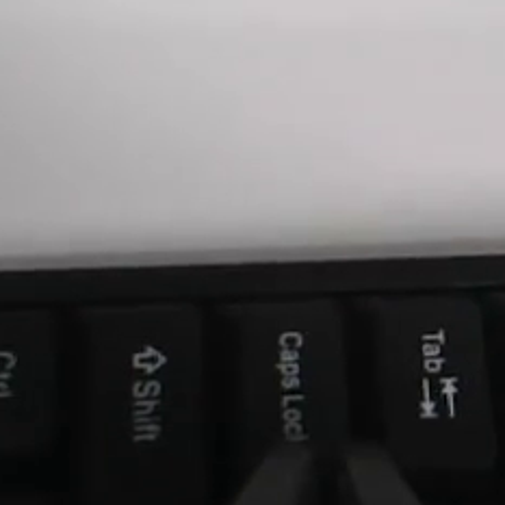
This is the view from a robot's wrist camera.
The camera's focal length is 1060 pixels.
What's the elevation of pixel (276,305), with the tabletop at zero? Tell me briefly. It's 0.019 m up.
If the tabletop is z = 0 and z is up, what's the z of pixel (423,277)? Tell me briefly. It's 0.017 m up.
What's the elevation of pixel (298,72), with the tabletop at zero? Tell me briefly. Its height is 0.000 m.
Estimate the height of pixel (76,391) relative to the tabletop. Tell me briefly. It's 0.017 m up.
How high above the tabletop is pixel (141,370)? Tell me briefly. Its height is 0.019 m.
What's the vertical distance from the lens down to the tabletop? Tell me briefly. It's 0.155 m up.
